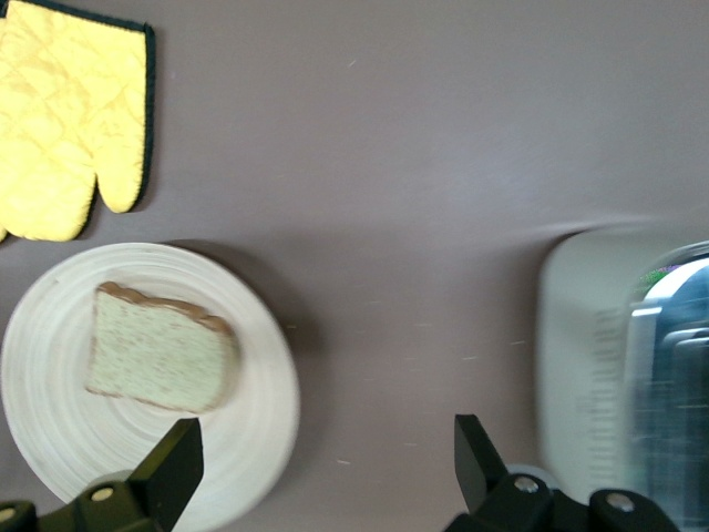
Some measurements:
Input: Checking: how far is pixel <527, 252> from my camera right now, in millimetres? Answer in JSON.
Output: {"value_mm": 409}
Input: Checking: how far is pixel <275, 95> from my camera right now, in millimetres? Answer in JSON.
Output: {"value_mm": 413}
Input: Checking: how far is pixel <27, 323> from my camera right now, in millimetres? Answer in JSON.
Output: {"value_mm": 429}
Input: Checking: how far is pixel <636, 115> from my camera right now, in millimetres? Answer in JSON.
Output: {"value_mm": 386}
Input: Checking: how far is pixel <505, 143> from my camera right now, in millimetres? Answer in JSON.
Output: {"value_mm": 399}
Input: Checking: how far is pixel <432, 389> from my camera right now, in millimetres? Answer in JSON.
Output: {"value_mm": 435}
